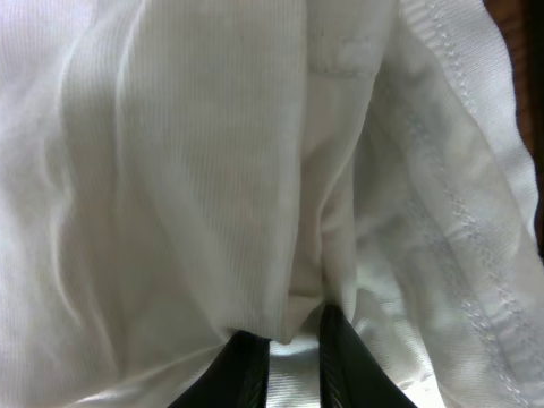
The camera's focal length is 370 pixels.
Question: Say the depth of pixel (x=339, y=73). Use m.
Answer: 0.075 m

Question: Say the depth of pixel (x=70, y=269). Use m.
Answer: 0.087 m

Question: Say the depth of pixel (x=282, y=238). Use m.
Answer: 0.082 m

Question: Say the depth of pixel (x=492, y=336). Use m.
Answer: 0.084 m

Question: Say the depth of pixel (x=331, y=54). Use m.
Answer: 0.074 m

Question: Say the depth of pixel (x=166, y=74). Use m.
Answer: 0.074 m

